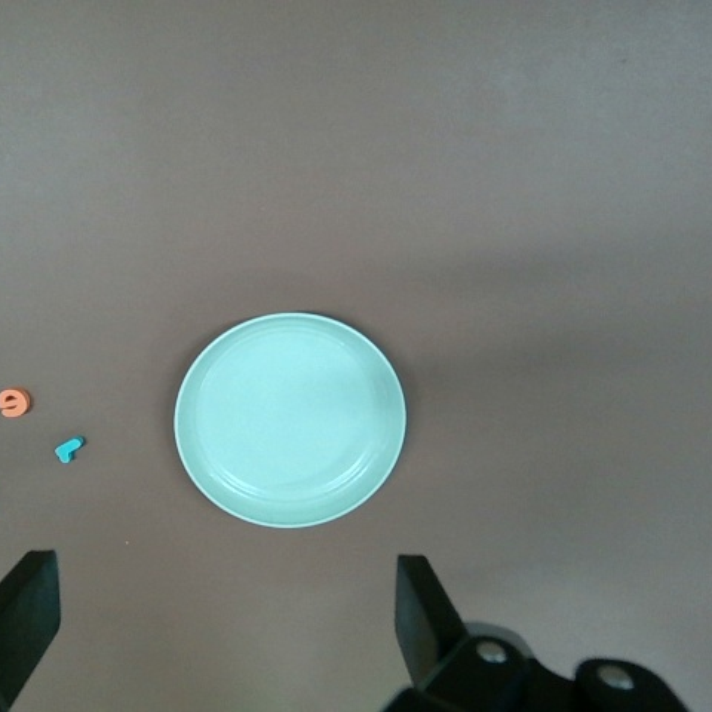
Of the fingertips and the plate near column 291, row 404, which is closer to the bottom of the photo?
the fingertips
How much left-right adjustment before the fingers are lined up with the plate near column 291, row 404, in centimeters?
right: 3.2 cm
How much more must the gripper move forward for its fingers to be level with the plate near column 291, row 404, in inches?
approximately 13.6 in
